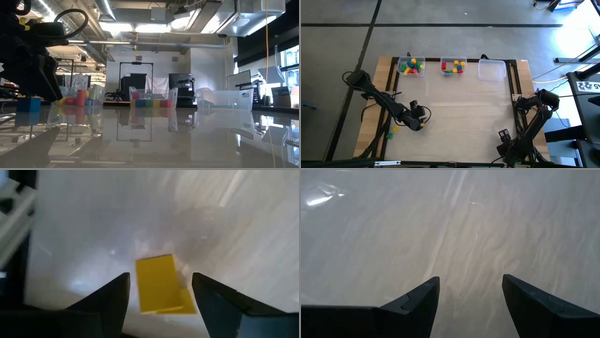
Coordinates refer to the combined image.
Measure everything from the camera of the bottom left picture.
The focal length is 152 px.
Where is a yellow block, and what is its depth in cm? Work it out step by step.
Position in the image: (156, 282)
Edges: (154, 257), (162, 310)
Apparent size = sqrt((162 - 154)^2 + (310 - 257)^2) = 54 px
Actual size: about 4.0 cm
Depth = focal length * actual size / apparent size = 152 * 4.0 / 54 = 11.3 cm
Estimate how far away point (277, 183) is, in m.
0.097
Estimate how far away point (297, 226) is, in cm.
10.8
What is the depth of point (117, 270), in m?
0.130
